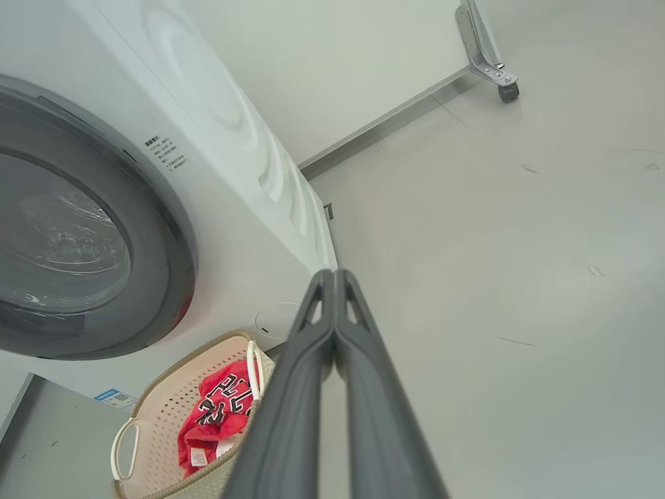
Q: How far into the scene is the spot at (x=275, y=247), counting from the camera?
A: 56.4 cm.
Q: I need the actual distance from the spot at (x=593, y=333) to the spot at (x=551, y=371), not the on-screen one.
A: 7.8 cm.
Q: I'm trying to tell which is farther from the camera, the spot at (x=164, y=469) or the spot at (x=551, y=371).
A: The spot at (x=164, y=469).
Q: For this image, is the camera closer to the spot at (x=322, y=260) or not, when compared with the spot at (x=593, y=333)? Write 1 for yes and 0 for no.
A: 0
Q: Depth of the spot at (x=29, y=302) from the viewer?
A: 51.1 cm.
Q: Find the depth of the spot at (x=251, y=244).
A: 55.1 cm.
